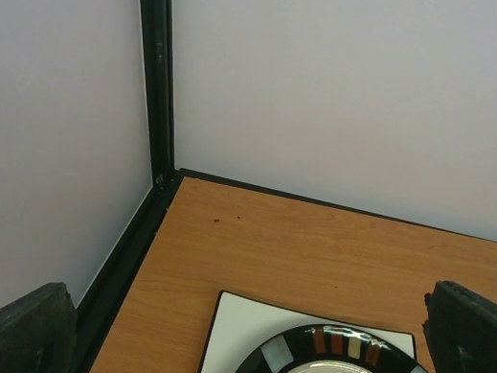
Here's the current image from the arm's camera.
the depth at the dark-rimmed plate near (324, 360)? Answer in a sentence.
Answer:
The range from the camera to the dark-rimmed plate is 37 cm.
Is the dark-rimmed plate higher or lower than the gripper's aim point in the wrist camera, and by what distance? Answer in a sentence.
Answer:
The vertical component of the dark-rimmed plate's offset from the gripper axis, in the wrist image, is 25 cm down.
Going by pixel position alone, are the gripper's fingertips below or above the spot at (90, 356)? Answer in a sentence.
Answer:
The gripper's fingertips appear above the spot at (90, 356) in the picture.
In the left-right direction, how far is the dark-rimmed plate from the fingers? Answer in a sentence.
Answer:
Measured left/right from the fingertips, the dark-rimmed plate sits 8 cm to the right.
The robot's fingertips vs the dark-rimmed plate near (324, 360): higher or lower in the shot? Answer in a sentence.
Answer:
The robot's fingertips are higher in the shot.
